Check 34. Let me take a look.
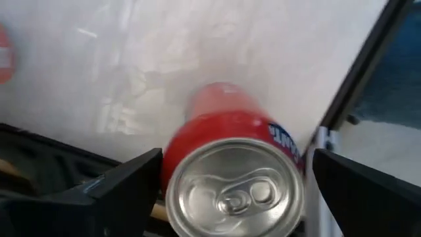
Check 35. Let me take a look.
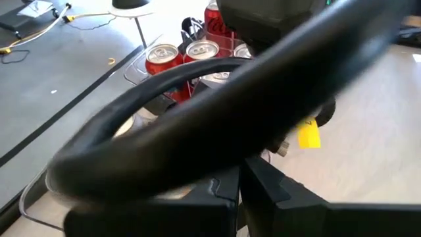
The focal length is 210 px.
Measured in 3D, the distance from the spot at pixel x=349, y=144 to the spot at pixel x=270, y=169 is 361 millimeters.
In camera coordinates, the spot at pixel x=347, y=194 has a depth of 315 millimeters.
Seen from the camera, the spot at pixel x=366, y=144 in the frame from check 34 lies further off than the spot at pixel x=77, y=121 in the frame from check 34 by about 810 millimeters.
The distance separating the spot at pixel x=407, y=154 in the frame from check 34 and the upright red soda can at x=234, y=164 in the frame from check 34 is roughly 1329 millimeters.
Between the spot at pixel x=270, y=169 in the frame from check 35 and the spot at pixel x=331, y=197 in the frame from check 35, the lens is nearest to the spot at pixel x=270, y=169 in the frame from check 35.
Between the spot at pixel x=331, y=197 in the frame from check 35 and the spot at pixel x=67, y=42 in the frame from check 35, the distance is 2872 millimeters.
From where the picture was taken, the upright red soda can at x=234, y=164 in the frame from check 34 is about 87 millimeters away.
